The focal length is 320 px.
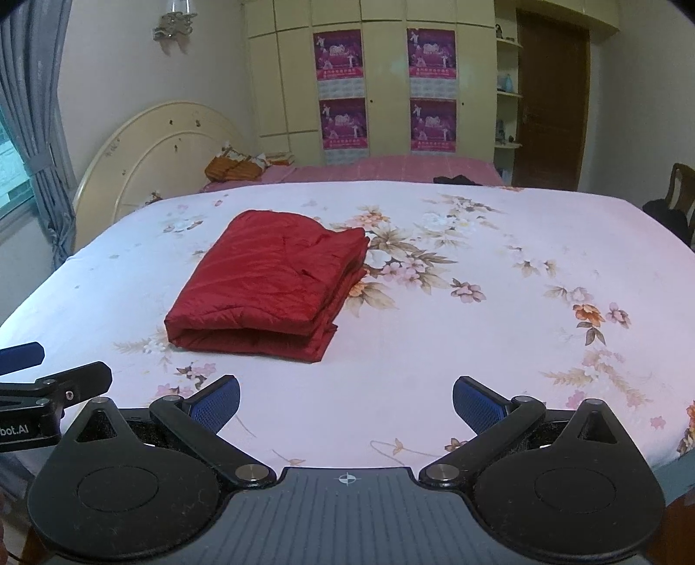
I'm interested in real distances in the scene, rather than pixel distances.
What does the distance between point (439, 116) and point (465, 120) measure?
0.212 metres

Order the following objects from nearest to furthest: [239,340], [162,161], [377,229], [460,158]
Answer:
[239,340] → [377,229] → [162,161] → [460,158]

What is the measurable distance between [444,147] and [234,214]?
7.029 feet

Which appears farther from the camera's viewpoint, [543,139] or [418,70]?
[543,139]

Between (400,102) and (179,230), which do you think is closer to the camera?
(179,230)

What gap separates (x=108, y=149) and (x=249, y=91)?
1558mm

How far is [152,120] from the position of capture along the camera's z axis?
122.4cm

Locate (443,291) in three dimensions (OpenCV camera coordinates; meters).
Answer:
(0.141, -0.020, 0.470)

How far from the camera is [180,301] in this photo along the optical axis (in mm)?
391

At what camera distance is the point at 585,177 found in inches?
100.48

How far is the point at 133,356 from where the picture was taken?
0.387 m

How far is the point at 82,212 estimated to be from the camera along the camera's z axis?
0.933 meters

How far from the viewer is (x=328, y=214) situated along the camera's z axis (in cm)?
72.8

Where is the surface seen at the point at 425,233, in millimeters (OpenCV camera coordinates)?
(152, -143, 626)

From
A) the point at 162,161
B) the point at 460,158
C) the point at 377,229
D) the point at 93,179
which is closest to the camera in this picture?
the point at 377,229

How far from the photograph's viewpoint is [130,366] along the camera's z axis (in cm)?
37.1

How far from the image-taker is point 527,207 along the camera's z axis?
2.354 feet

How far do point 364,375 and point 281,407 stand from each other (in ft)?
0.326

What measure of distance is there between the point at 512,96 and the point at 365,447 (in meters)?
3.070

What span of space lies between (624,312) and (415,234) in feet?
1.407

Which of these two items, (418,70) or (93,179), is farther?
(418,70)

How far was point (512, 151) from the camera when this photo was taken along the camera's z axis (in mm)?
2544

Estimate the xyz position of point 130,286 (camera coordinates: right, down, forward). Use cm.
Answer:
(-43.5, -3.5, 53.2)
